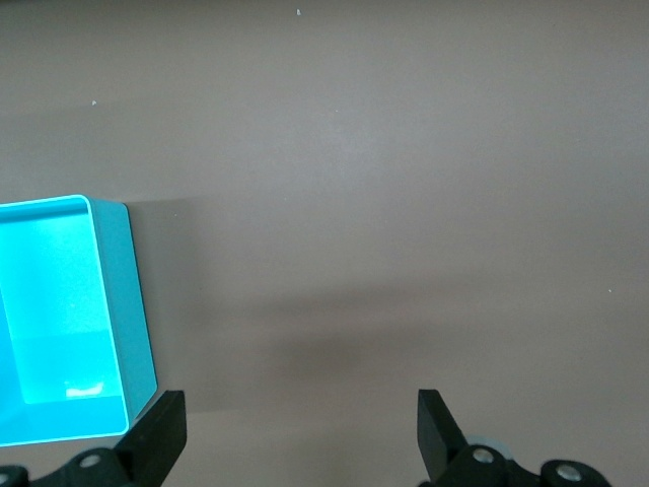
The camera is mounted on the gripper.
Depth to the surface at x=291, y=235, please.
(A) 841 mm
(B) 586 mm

(B)

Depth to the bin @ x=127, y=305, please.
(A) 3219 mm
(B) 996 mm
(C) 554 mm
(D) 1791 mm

(C)

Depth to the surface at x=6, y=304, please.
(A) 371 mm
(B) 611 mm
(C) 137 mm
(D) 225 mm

(B)

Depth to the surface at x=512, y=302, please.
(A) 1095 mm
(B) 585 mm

(B)

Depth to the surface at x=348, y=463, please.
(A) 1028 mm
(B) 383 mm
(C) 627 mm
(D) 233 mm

(C)

